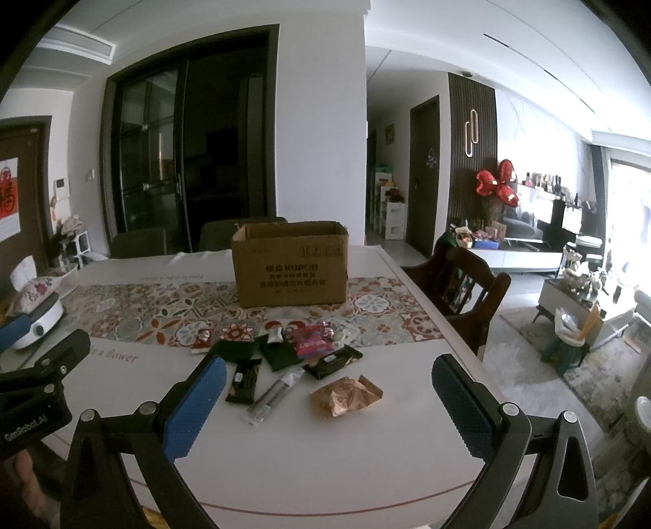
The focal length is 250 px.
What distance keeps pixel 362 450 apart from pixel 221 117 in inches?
79.84

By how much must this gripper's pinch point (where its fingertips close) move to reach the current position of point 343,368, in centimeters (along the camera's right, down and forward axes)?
(1.9, 9.5, 23.1)

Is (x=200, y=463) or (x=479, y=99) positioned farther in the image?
(x=479, y=99)

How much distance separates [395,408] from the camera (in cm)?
28.6

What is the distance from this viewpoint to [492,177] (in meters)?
2.16

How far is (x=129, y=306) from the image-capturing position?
500 millimetres

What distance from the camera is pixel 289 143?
1424mm

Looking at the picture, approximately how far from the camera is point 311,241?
18.57 inches

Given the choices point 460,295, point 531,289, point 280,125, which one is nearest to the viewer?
point 460,295

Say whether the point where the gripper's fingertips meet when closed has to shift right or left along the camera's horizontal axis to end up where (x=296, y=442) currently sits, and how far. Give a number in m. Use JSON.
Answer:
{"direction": "left", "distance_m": 0.038}

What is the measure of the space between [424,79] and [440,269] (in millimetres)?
2850

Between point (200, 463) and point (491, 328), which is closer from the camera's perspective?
point (200, 463)

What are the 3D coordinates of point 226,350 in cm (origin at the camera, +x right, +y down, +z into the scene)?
(-16.8, 11.5, 37.4)

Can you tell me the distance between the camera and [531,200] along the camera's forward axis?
7.632 feet

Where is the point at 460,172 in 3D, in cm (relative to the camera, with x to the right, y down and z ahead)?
(141.8, -116.9, 227.3)

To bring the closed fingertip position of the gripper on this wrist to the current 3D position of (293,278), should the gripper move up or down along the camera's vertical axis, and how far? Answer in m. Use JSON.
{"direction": "up", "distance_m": 0.040}

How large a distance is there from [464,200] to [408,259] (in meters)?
1.05

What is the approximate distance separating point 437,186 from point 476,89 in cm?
137.0

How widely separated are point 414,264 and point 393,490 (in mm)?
2919

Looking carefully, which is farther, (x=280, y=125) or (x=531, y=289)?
(x=531, y=289)

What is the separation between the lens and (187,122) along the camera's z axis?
1.38 metres

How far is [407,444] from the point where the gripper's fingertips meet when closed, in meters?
0.20

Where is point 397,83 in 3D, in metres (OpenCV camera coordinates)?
(0.892, -2.591, 2.459)

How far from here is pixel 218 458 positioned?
208 mm

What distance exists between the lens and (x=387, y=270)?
0.71 metres

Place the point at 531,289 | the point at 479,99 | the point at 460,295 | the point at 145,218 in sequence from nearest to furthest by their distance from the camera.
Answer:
the point at 460,295, the point at 145,218, the point at 479,99, the point at 531,289

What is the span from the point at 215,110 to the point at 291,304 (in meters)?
1.75
